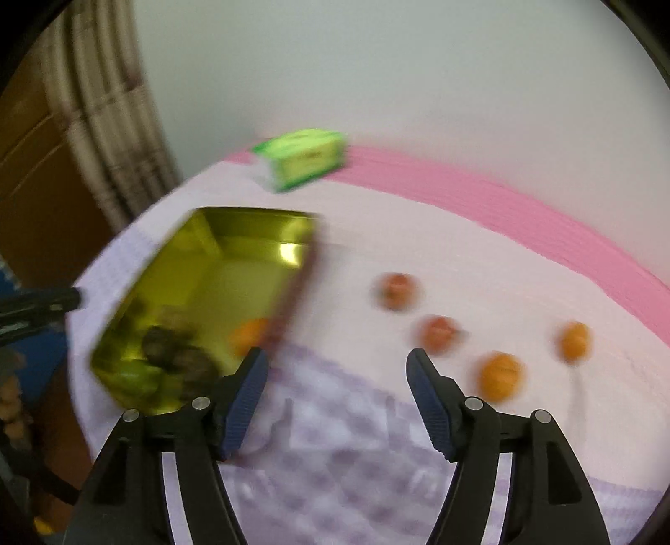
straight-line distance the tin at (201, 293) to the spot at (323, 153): 27.6 cm
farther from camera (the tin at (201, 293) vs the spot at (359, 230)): the spot at (359, 230)
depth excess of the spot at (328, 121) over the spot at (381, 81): 11.9 cm
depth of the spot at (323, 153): 36.9 cm
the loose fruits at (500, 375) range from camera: 14.9 cm
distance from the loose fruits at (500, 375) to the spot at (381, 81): 46.8 cm
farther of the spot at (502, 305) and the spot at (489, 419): the spot at (502, 305)
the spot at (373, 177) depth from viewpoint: 38.7 cm
